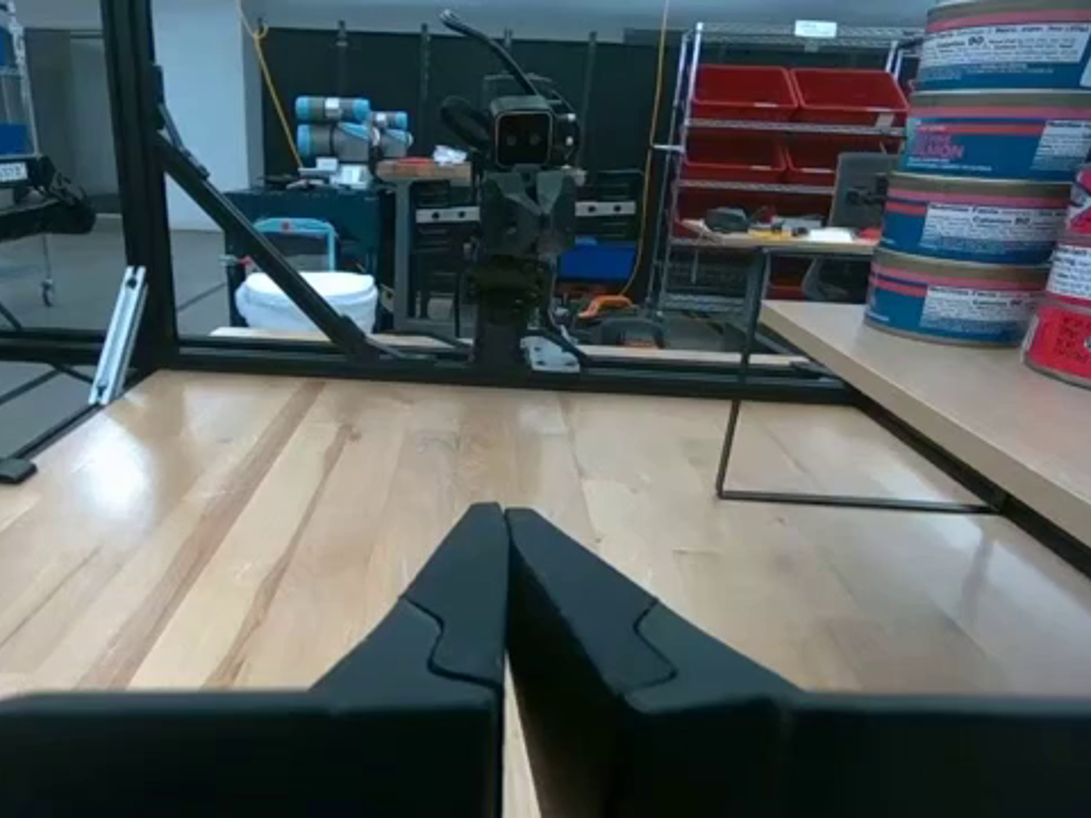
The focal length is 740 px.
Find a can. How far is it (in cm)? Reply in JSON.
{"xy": [962, 219], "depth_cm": 37.2}
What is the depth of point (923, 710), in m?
0.035
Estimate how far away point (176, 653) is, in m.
0.357
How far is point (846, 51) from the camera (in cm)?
375.4
